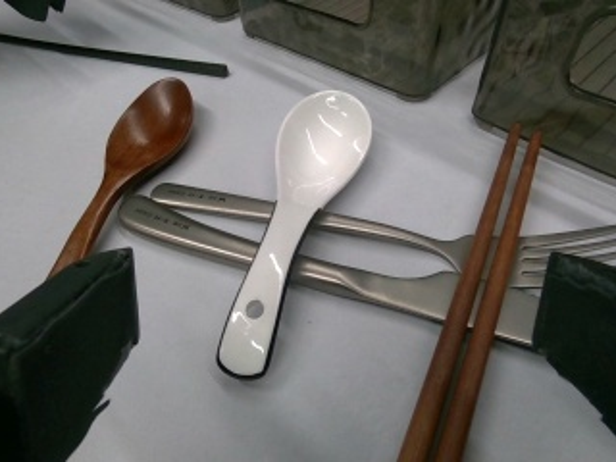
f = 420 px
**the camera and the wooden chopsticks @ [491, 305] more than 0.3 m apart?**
No

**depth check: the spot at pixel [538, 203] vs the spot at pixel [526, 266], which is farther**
the spot at pixel [538, 203]

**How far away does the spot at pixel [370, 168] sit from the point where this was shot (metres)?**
Depth: 0.193 m.

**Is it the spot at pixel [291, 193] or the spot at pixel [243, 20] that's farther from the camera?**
The spot at pixel [243, 20] is further.

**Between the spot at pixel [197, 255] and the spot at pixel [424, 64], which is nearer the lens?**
I'd say the spot at pixel [197, 255].

